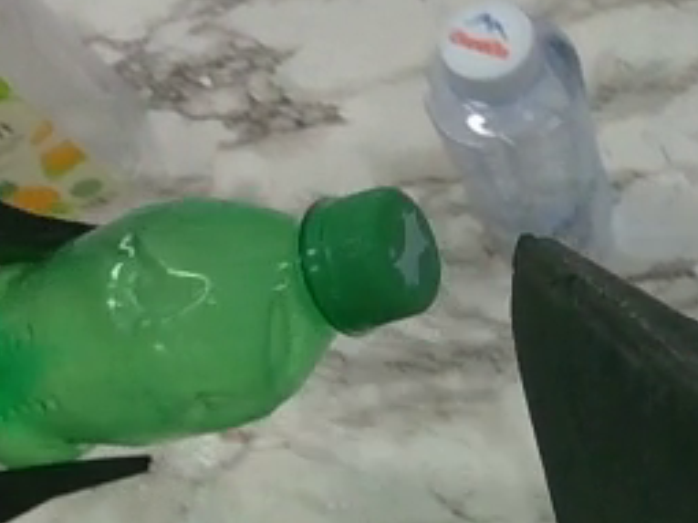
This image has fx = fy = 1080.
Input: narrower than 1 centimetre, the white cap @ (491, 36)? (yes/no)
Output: No.
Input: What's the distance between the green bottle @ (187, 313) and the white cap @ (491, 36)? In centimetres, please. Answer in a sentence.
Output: Going straight from the green bottle @ (187, 313) to the white cap @ (491, 36) covers 15.8 centimetres.
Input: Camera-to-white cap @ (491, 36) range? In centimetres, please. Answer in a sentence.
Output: The distance from the camera to the white cap @ (491, 36) is 35.4 centimetres.
